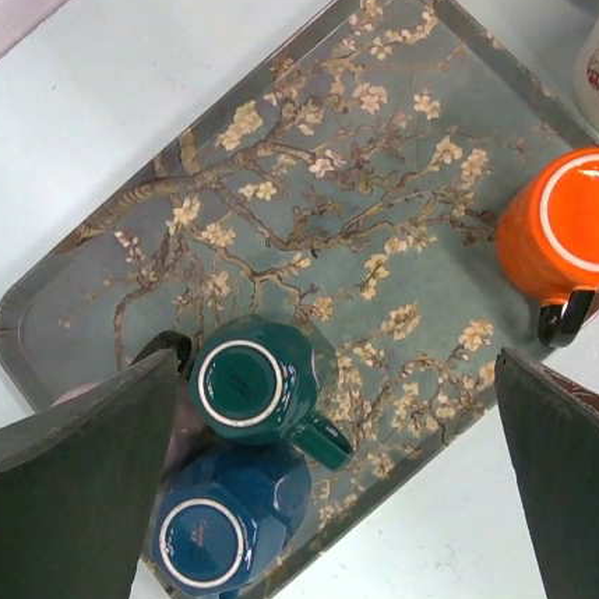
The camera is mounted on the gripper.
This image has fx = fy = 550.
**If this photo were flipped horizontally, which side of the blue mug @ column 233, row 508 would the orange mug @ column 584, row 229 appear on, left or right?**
left

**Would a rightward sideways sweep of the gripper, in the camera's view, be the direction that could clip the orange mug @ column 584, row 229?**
yes

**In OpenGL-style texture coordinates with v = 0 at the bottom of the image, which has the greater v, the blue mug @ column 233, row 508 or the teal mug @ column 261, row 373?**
the teal mug

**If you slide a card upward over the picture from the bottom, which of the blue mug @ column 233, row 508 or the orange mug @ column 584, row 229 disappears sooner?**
the blue mug

